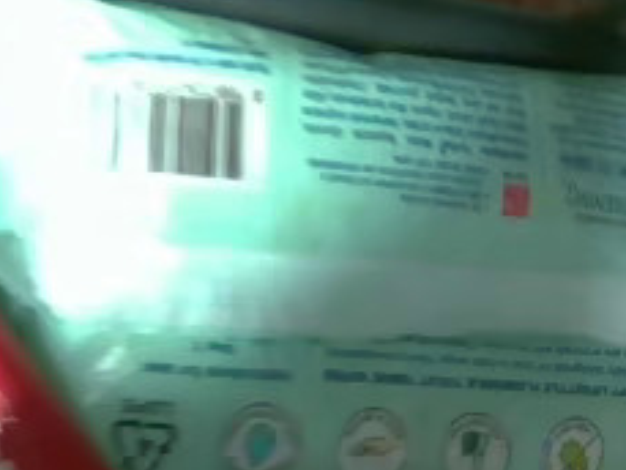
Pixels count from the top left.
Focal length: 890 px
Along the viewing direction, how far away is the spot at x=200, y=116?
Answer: 12.8 cm
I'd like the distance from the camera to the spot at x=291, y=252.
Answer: 13.3 cm
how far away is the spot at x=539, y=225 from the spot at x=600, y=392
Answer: 3.1 cm
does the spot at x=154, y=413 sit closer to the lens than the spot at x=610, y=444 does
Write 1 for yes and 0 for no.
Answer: 1
